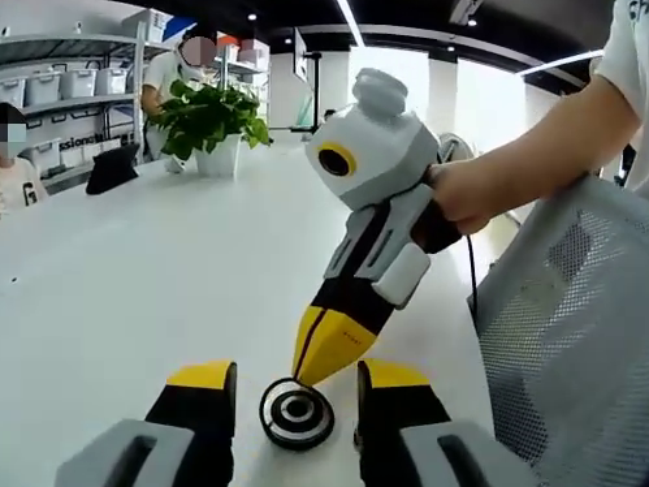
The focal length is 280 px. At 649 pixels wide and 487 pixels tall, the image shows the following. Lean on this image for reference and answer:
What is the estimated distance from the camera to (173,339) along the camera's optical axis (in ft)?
0.671

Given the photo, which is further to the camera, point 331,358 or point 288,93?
point 288,93

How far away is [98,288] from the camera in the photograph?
24.6 cm

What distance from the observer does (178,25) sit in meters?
2.397

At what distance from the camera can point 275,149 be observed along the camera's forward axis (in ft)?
4.743

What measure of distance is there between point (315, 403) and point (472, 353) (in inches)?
5.93

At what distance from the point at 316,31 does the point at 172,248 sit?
18.523 ft

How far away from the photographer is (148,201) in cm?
55.2

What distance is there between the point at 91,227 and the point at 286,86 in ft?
17.555

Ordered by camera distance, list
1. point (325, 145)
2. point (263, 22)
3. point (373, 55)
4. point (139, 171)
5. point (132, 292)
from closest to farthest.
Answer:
point (325, 145) < point (132, 292) < point (139, 171) < point (263, 22) < point (373, 55)

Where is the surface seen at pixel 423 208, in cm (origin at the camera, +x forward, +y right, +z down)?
(15.6, 5.9, -2.0)

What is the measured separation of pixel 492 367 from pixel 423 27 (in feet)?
17.130

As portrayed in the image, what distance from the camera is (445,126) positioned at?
15.524 ft

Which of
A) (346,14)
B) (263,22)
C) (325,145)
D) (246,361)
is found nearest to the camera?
(325,145)

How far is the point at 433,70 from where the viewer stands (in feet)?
14.475

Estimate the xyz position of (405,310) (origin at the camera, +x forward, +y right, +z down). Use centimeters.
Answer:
(26.6, 8.2, 6.8)

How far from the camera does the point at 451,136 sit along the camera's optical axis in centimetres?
77.9

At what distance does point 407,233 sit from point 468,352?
0.145 meters

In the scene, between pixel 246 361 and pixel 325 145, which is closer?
pixel 325 145

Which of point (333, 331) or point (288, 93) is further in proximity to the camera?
point (288, 93)

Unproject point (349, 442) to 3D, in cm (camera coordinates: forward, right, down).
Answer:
(14.0, 1.7, 12.4)

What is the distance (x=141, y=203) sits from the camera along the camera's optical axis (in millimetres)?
535

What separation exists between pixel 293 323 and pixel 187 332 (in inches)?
3.81
